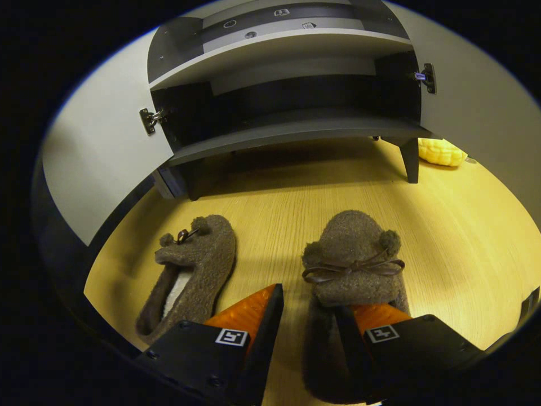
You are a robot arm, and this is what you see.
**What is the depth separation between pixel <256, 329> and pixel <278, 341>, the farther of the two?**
By about 5cm.

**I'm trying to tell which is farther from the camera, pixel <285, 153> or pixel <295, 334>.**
Pixel <285, 153> is further.

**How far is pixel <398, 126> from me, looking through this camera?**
Around 20cm.

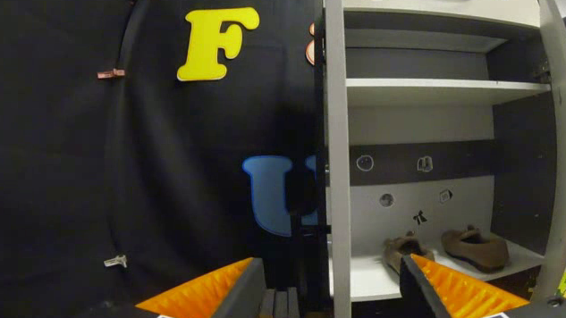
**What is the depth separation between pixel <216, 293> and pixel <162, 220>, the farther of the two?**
By about 79cm.

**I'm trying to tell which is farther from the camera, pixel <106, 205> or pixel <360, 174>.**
Pixel <106, 205> is further.

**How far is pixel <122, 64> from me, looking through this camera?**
Around 90cm.

